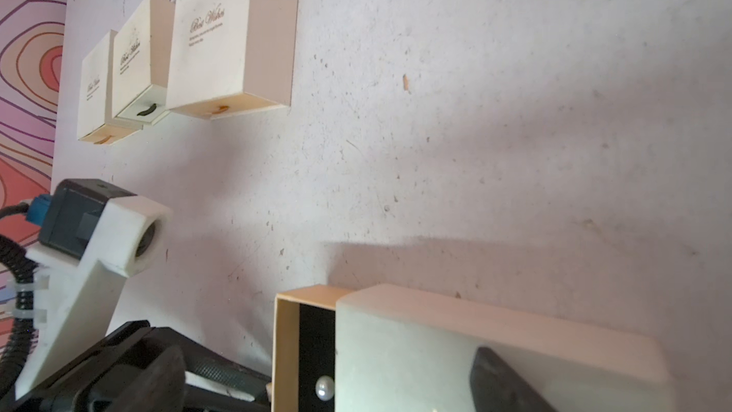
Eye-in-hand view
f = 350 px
> Is the gripper more to the left than the cream box near (x=98, y=128) is? Return a boolean.
false
> Along the gripper's forward direction, how far do the fingertips have left to the cream box near (x=98, y=128), in centimeters?
around 26.7 cm
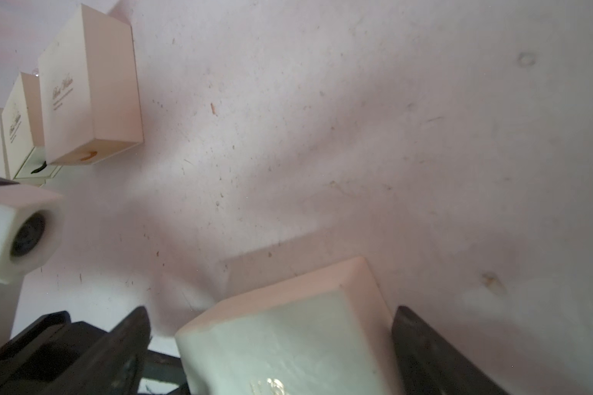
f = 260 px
> Is the gripper more to the left than the box near (x=20, y=114) is? Return a boolean.
false
> Along the gripper's forward direction, how far do the fingertips have left to the box near (x=20, y=114), in centimeters?
around 20.2 cm
